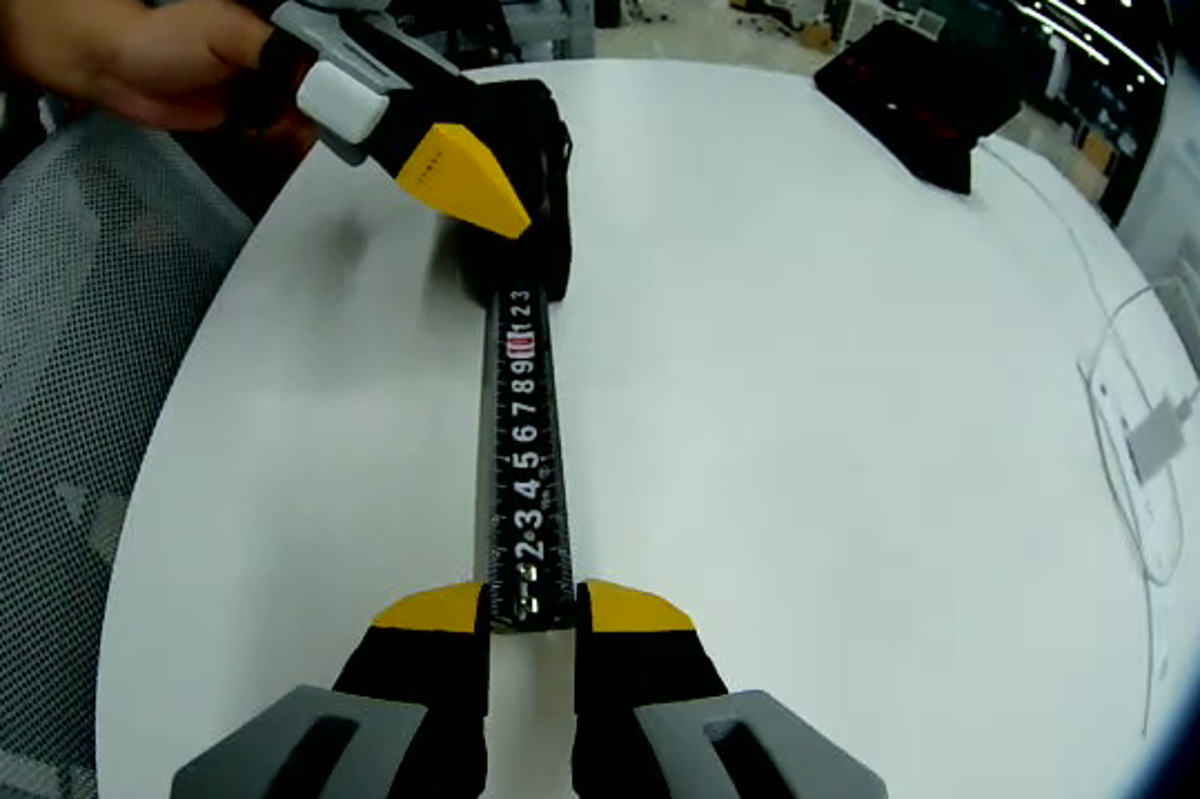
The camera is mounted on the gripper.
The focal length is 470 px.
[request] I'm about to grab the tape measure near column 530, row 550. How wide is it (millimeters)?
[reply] 20 mm
